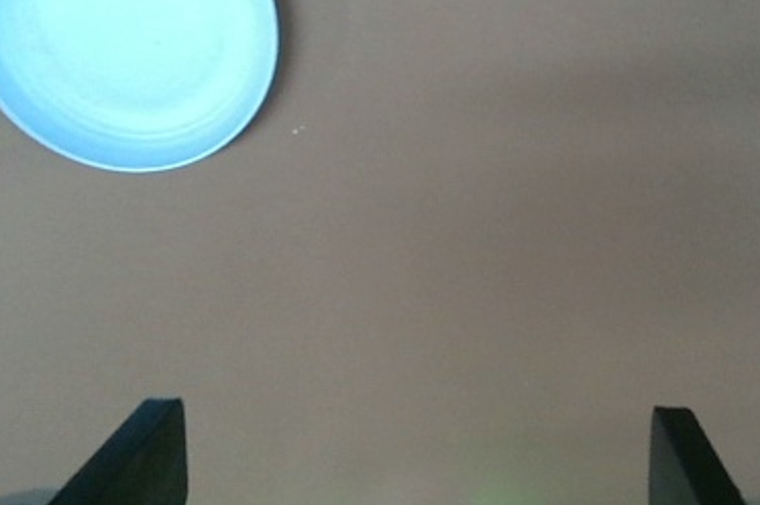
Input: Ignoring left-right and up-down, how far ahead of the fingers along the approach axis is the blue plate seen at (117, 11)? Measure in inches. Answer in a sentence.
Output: Counting only the direction the gripper points, the blue plate seen at (117, 11) is ahead of the jaw tips by 14.3in.
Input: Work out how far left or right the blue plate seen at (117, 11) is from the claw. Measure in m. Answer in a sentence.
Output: The TCP must translate sideways to align with the blue plate seen at (117, 11), by 0.221m to the left.
